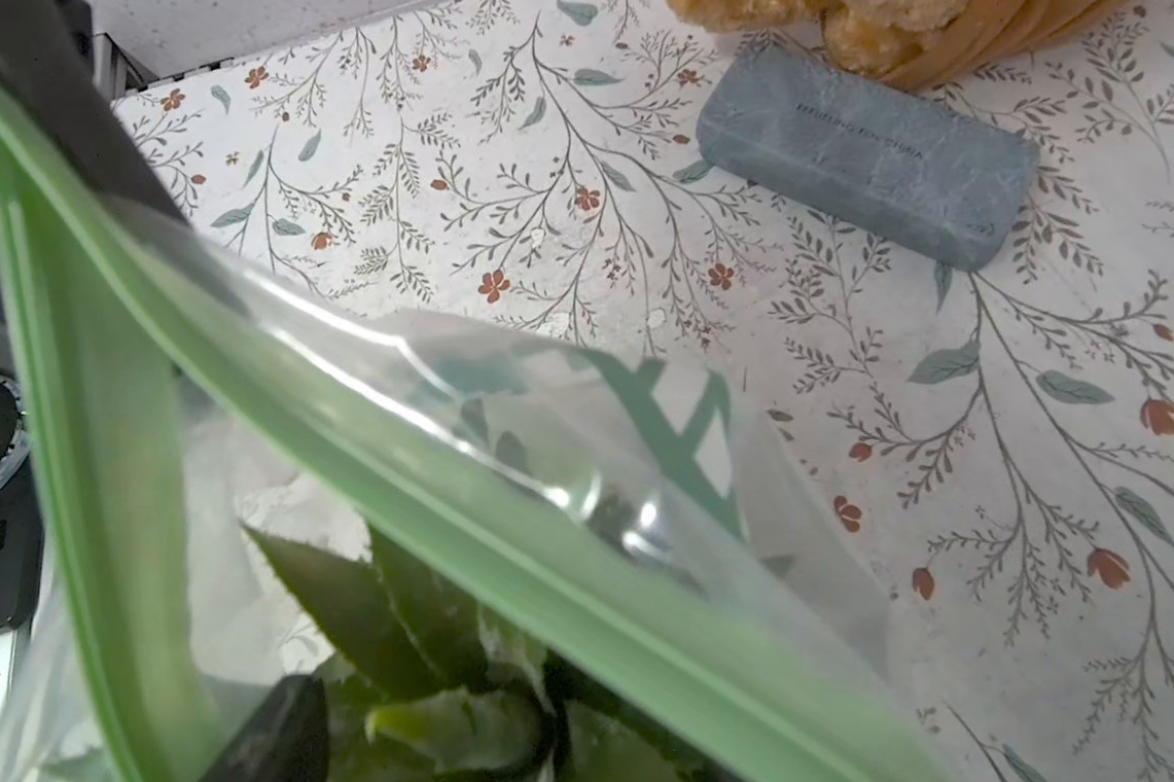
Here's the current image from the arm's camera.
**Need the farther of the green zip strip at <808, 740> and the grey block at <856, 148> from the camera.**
The grey block, I'd say.

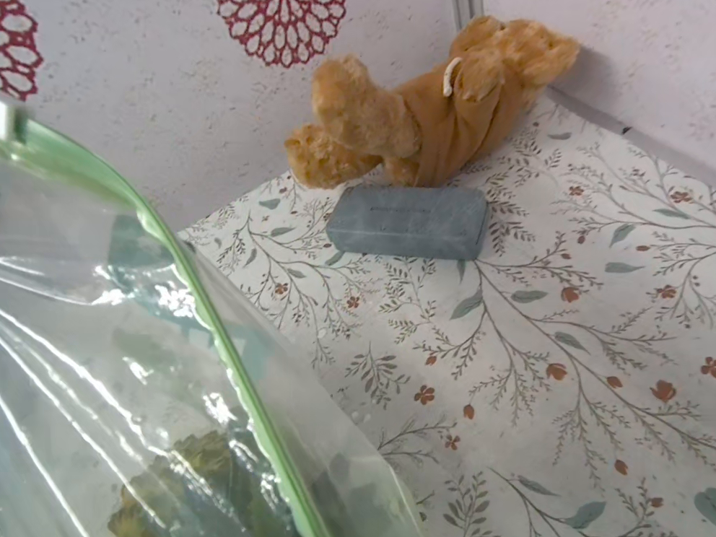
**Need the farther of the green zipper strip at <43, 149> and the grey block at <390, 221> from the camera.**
The grey block, I'd say.

